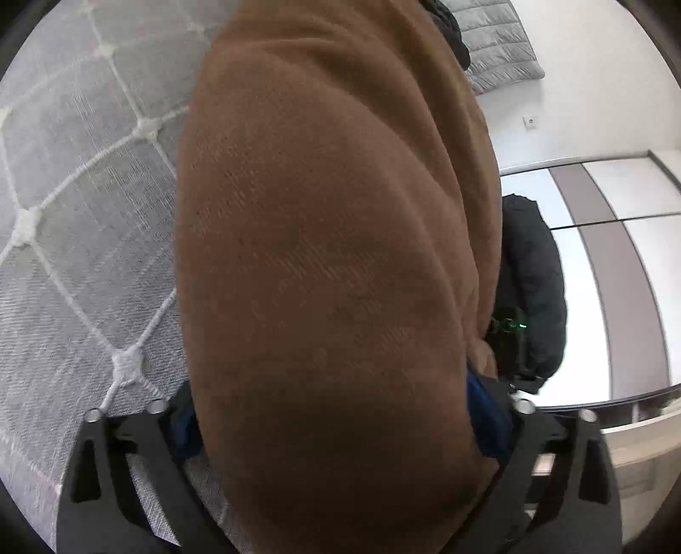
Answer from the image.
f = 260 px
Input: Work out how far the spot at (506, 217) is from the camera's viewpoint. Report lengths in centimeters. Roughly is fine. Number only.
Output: 44
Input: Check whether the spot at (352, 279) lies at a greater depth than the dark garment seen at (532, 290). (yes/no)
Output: no
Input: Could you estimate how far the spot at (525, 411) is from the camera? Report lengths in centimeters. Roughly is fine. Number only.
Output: 7
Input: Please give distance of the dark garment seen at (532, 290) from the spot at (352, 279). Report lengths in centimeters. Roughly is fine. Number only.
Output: 46
